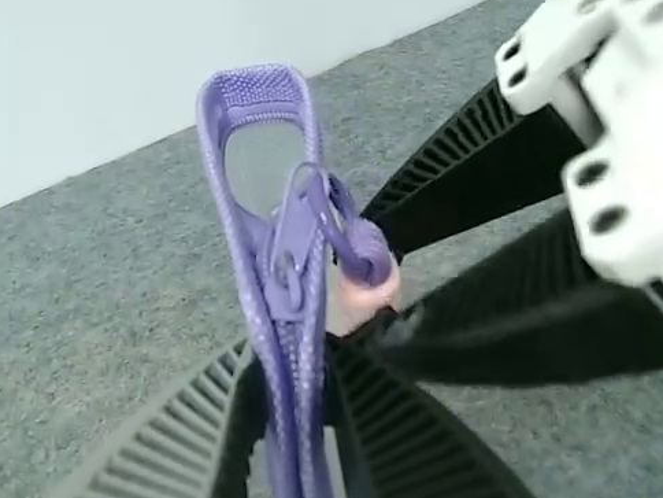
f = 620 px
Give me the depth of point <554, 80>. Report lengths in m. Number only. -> 0.134
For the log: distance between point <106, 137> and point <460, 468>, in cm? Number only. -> 52.7
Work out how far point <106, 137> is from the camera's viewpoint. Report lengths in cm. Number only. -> 55.2
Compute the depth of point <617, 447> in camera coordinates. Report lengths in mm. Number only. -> 302
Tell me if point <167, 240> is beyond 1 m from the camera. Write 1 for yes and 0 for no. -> 0
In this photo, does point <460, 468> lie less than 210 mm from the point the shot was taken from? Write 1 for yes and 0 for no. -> 1
